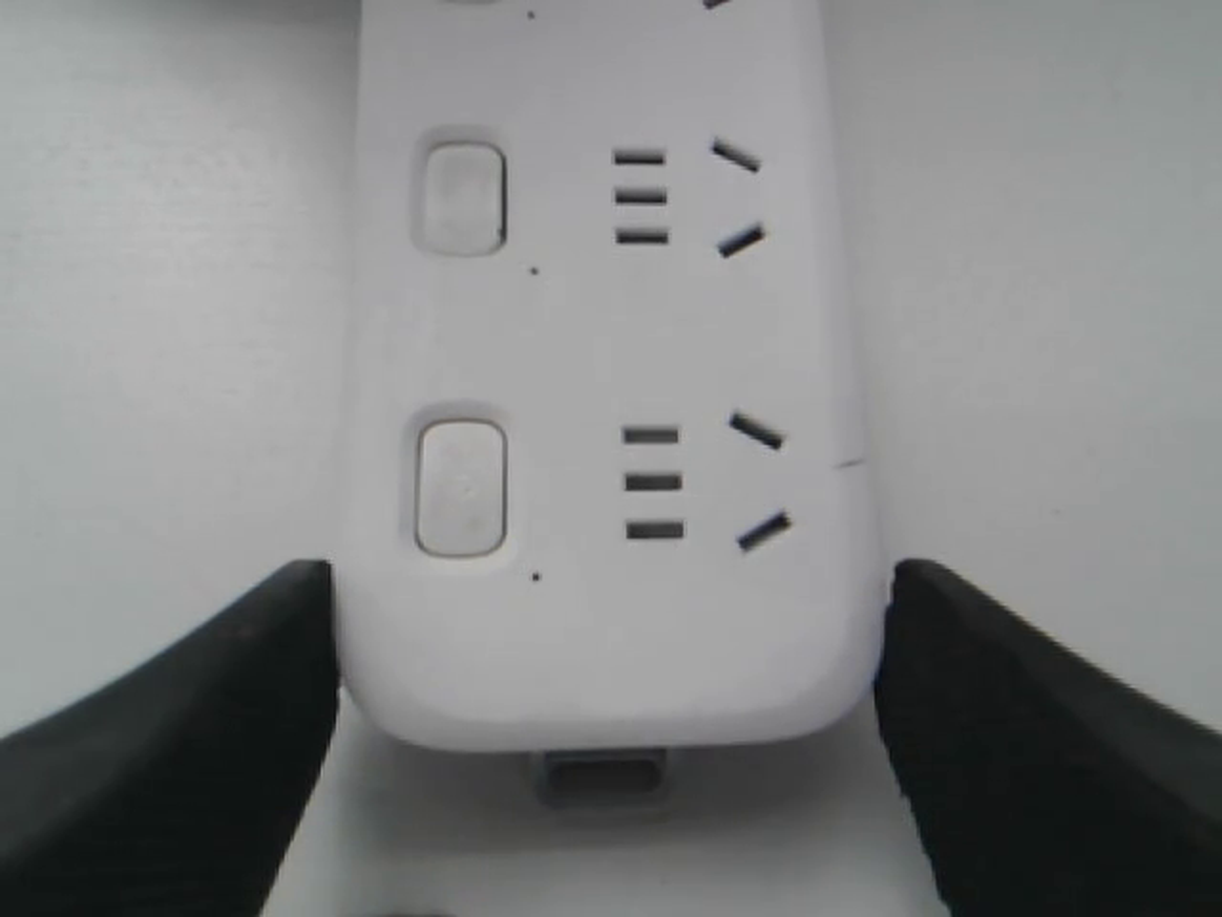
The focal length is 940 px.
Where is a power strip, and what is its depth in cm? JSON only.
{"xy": [608, 545], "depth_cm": 12.1}
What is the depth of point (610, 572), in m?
0.120
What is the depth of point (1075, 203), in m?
0.179
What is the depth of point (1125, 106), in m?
0.187
